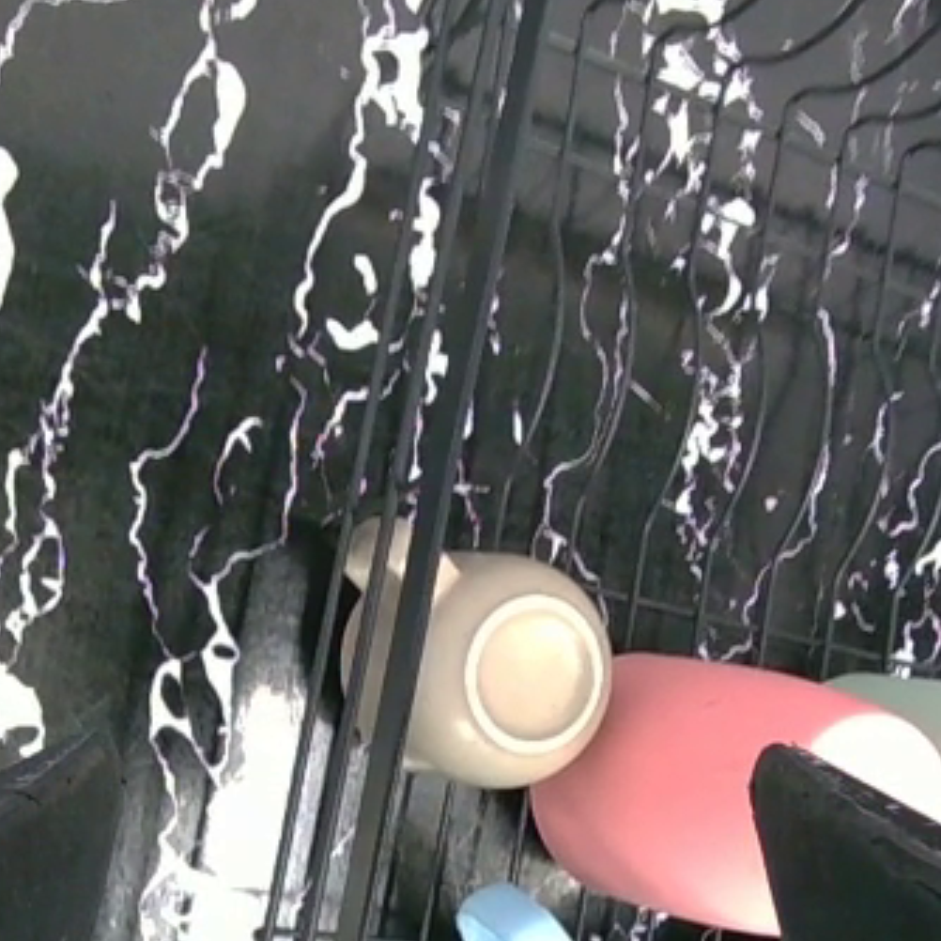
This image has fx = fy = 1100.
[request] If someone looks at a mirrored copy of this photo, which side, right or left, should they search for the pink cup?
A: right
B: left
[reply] B
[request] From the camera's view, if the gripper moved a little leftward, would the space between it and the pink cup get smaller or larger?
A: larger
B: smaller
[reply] A
